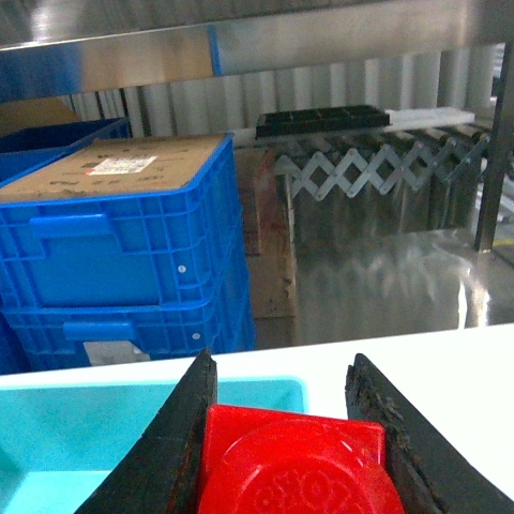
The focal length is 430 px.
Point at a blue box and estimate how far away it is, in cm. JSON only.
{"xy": [19, 434], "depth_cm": 39.5}
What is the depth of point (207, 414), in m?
0.080
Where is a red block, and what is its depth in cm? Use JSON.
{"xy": [293, 472], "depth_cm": 6.5}
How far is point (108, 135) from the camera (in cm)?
113.4
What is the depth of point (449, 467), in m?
0.067
